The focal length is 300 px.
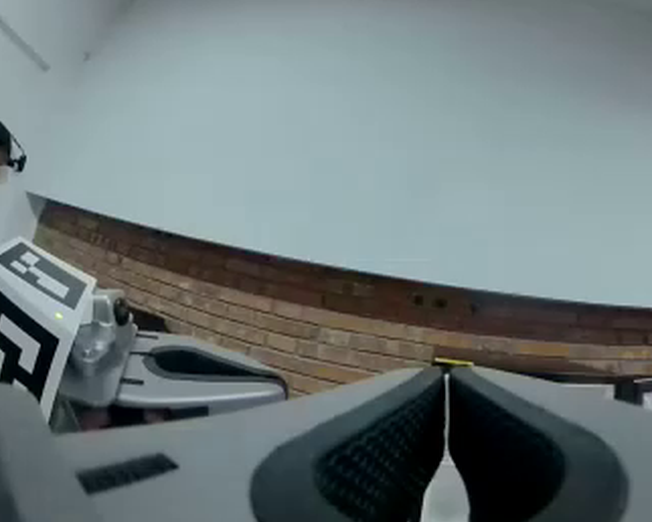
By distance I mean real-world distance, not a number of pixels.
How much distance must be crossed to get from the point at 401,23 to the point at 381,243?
3.283ft

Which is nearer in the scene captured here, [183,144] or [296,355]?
[296,355]

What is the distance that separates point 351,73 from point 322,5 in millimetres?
523

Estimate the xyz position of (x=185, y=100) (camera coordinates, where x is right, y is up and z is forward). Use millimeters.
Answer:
(-668, 677, 1303)

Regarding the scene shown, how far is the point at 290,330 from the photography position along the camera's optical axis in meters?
1.10

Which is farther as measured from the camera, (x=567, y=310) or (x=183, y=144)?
(x=183, y=144)

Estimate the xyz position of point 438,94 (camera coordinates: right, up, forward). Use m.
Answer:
(0.378, 0.617, 0.965)

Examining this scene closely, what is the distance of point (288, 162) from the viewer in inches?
42.21

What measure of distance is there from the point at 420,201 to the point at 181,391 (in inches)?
33.99

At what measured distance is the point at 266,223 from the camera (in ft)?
3.44

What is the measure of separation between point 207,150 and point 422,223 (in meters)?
0.87

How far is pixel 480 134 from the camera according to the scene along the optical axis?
89.0 cm

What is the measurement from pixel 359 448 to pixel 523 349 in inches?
40.41

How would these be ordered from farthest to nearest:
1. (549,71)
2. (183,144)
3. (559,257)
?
1. (183,144)
2. (549,71)
3. (559,257)

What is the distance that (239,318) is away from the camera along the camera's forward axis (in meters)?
1.17

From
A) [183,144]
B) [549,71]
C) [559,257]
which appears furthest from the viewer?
[183,144]

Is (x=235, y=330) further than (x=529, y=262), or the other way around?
(x=235, y=330)

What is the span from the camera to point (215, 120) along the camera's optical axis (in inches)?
47.81

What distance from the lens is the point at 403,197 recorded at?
36.56 inches

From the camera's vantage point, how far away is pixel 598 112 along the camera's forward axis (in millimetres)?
758

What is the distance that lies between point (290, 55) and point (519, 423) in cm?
146.5

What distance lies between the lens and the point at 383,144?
985 millimetres

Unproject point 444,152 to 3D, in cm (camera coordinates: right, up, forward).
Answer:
(37.6, 36.1, 91.6)
